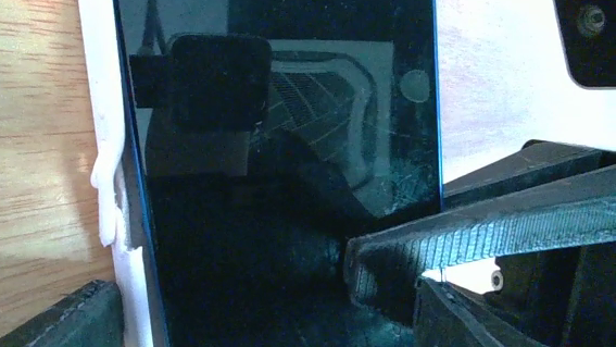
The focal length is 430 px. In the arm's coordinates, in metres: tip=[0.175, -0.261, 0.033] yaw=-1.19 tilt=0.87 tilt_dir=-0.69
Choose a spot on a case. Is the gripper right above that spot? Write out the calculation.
Case: at (103, 61)
Where the gripper would land: (244, 295)
Error right in the image ≈ -0.028 m
Error up in the image ≈ 0.053 m
Image right, in the arm's axes = (cos(yaw), sin(yaw)) = (cos(-1.19), sin(-1.19)) = (0.372, -0.928)
Image up, in the arm's axes = (-sin(yaw), cos(yaw)) = (0.928, 0.372)
Move = error right × image right + error up × image up = -0.028 × (0.372, -0.928) + 0.053 × (0.928, 0.372) = (0.039, 0.046) m
New position = tip + move = (0.175, -0.261) + (0.039, 0.046) = (0.214, -0.215) m
Distance to move = √(0.039² + 0.046²) = 0.060 m
Lined up (within 0.02 m)? 0.060 ≥ 0.02, so no
